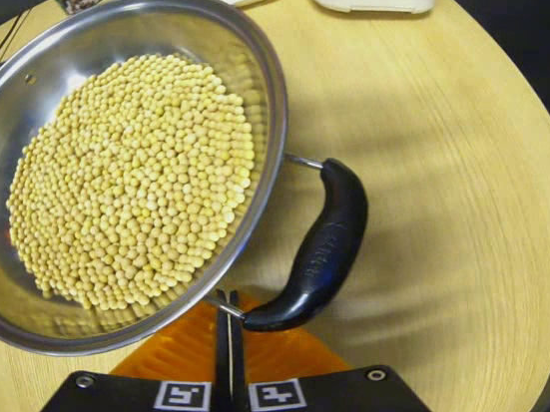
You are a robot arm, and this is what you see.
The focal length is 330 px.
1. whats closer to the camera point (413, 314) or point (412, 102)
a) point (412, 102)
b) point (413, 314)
b
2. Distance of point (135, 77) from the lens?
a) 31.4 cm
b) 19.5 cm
b
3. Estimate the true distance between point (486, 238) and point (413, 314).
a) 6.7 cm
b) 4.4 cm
a
